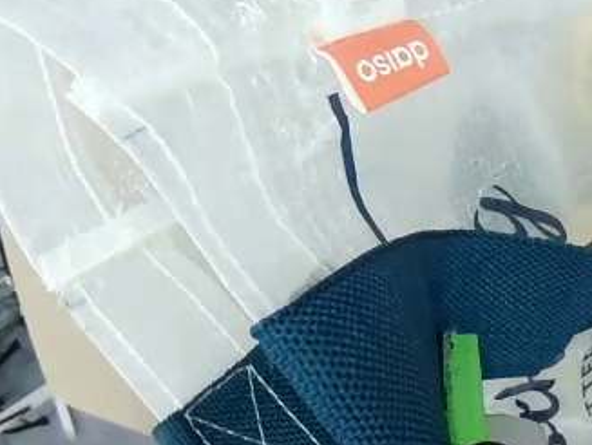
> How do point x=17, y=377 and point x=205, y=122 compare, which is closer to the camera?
Point x=205, y=122, it seems.
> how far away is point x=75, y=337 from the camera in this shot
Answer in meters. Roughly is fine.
Somewhere near 0.65 meters.
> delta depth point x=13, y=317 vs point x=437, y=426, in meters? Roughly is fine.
Approximately 1.87 meters.
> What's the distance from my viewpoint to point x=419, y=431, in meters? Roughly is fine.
I'd estimate 0.10 meters.
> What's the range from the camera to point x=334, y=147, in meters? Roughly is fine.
The camera is 0.12 meters from point x=334, y=147.
